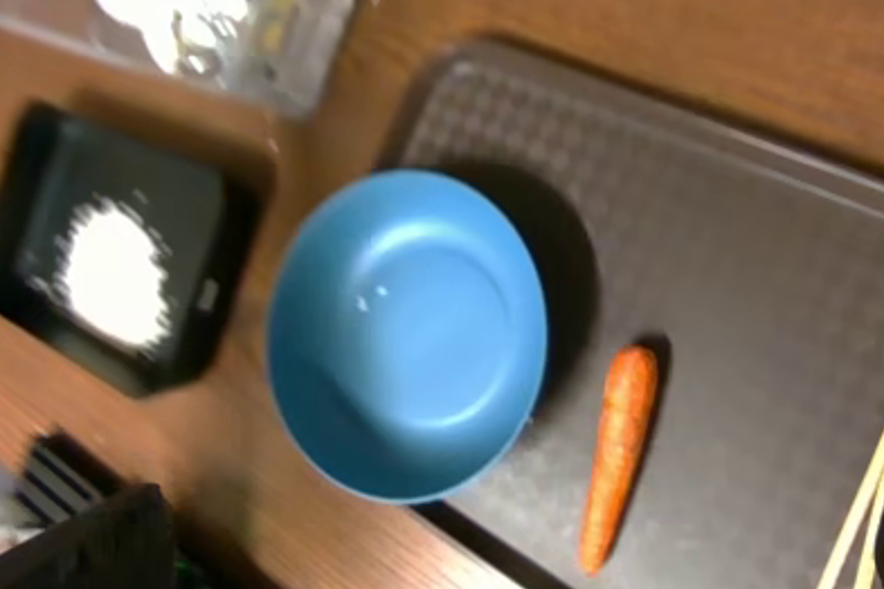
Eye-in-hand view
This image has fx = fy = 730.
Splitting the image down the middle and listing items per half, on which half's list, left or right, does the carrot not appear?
left
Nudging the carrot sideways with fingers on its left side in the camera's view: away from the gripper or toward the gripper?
away from the gripper
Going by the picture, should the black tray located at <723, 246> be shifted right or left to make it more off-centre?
right
